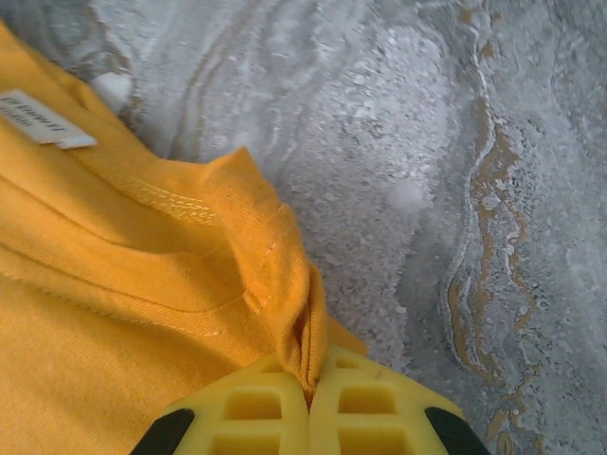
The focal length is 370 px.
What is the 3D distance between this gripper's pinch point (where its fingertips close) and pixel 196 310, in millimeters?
33

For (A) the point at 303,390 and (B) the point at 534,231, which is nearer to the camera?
(A) the point at 303,390

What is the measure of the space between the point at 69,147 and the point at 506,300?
0.482 feet

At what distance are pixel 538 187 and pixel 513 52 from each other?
0.049 meters

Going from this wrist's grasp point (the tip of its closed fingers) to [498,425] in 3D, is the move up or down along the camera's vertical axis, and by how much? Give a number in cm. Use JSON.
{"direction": "down", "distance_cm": 2.9}

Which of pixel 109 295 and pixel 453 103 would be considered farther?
pixel 453 103

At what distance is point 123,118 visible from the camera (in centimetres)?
15.1

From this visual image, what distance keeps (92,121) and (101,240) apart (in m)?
0.052

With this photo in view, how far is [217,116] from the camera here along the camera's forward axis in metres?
0.145

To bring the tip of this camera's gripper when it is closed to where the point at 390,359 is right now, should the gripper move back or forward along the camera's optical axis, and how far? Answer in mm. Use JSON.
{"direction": "forward", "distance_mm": 33}

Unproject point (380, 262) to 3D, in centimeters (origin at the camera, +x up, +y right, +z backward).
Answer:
(-1.2, 2.7, -13.0)

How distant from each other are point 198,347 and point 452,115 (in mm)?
114

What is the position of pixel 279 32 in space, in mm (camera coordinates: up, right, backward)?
(77, -10, -145)

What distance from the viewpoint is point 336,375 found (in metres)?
0.076

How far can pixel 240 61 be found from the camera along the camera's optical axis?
146 millimetres

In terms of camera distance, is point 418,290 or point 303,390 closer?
point 303,390

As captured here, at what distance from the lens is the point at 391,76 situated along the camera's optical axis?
0.448 feet

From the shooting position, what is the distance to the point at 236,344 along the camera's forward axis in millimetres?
94

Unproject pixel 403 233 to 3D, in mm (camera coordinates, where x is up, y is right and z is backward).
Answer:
(-2, 35, -130)

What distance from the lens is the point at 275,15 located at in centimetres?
14.6

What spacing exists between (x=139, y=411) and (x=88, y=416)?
0.014 metres

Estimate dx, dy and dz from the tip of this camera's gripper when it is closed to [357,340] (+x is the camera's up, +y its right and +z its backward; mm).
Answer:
(-1, 16, -25)

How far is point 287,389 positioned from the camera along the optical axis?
0.071 m

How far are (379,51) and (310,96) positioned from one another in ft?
0.101

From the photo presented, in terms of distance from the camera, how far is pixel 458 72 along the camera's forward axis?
0.436 feet

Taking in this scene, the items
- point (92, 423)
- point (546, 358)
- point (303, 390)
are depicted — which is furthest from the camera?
point (546, 358)

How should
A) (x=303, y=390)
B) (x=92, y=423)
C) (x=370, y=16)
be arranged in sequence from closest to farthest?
(x=303, y=390) < (x=92, y=423) < (x=370, y=16)
